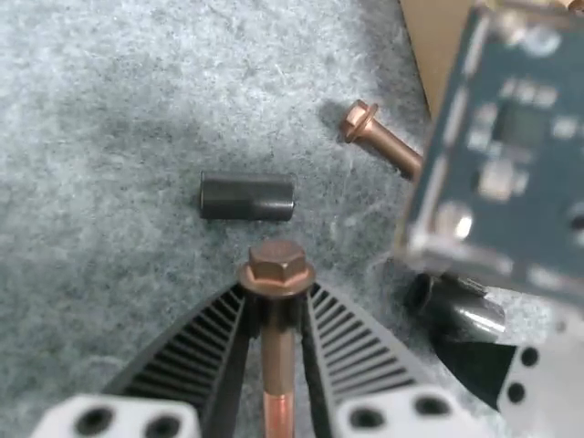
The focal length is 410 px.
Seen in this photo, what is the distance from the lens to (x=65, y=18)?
17.1 cm

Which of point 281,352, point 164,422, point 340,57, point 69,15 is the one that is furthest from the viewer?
point 340,57

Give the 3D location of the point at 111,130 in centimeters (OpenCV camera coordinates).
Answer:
(-7.0, -3.4, 16.0)

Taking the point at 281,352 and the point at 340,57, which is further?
the point at 340,57

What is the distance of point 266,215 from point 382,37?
0.121 m

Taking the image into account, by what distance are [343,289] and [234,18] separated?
0.133 metres

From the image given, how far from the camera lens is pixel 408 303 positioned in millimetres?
166

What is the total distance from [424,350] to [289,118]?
0.112 m

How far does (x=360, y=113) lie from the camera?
174mm

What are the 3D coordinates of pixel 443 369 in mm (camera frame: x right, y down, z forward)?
(60, 59, 162)

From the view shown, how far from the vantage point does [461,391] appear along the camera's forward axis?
16.0 centimetres

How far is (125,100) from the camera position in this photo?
165 millimetres

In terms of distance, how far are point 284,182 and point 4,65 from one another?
4.62 inches

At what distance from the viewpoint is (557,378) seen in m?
0.111

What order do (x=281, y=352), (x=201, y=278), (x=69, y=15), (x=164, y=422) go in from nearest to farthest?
(x=164, y=422), (x=281, y=352), (x=201, y=278), (x=69, y=15)

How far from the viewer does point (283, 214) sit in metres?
0.155

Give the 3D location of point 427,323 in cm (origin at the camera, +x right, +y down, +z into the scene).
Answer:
(5.4, 4.2, 16.3)

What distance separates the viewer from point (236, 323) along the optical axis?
100 mm

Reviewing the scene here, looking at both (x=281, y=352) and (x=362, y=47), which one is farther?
(x=362, y=47)

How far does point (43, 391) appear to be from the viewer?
0.128 m

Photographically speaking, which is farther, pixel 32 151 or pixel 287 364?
pixel 32 151

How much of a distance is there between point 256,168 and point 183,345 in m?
0.091

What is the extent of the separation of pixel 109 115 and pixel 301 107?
0.080 metres
